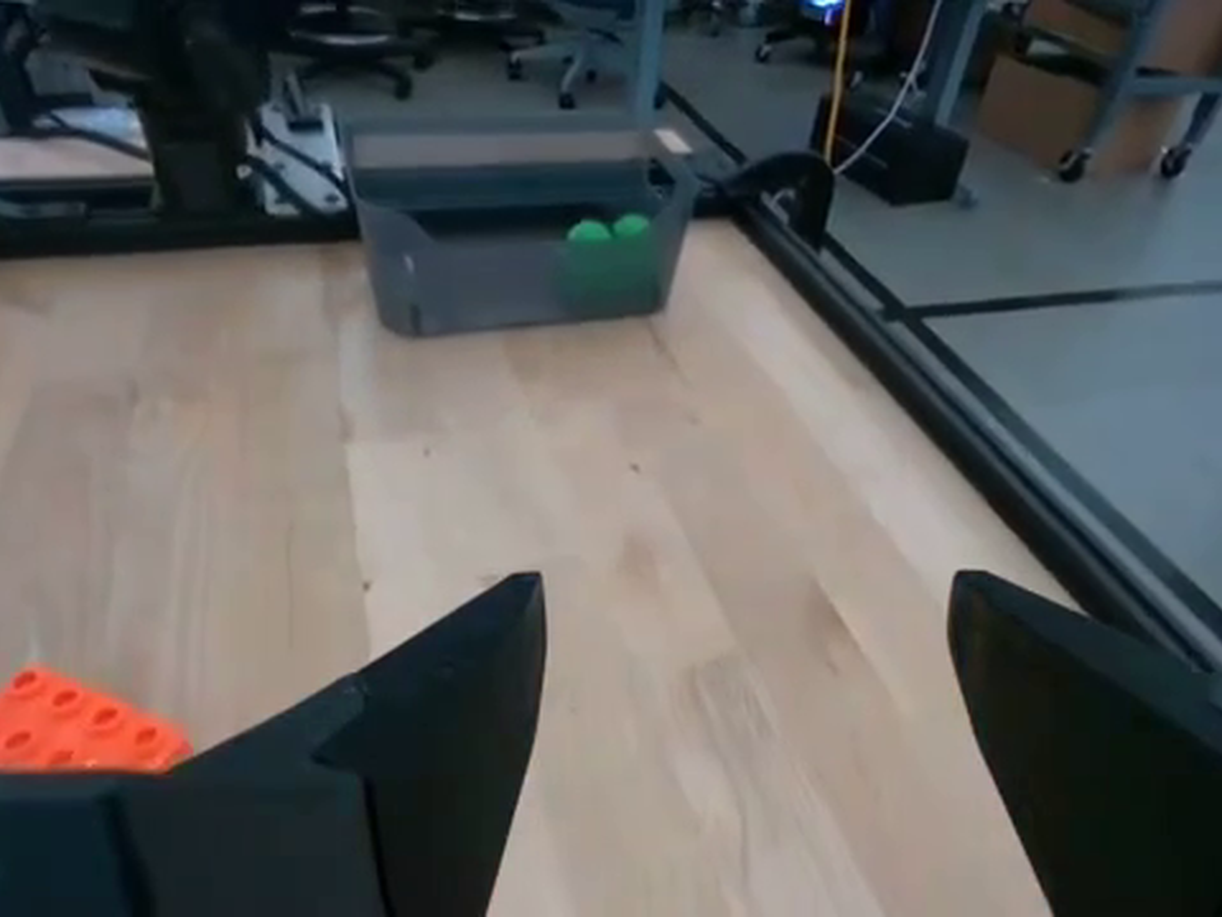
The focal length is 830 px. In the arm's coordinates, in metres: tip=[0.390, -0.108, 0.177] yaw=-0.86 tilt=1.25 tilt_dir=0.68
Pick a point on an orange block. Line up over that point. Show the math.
Orange block: pixel (47, 727)
Where the gripper would land: below the picture
Offset right in the picture: about -0.185 m
Offset up in the picture: about 0.070 m
Picture right, in the arm's axes = (cos(yaw), sin(yaw)) = (cos(-0.86), sin(-0.86)) = (0.652, -0.758)
Picture up, in the arm's axes = (-sin(yaw), cos(yaw)) = (0.758, 0.652)
Move = offset right * picture right + offset up * picture up = -0.185 * (0.652, -0.758) + 0.070 * (0.758, 0.652) = (-0.068, 0.186) m
Target = tip + move = (0.390, -0.108) + (-0.068, 0.186) = (0.322, 0.078) m
Distance to move = sqrt((-0.068)^2 + 0.186^2) = 0.198 m
Already lined up (within 0.02 m)? 0.198 >= 0.02, so no
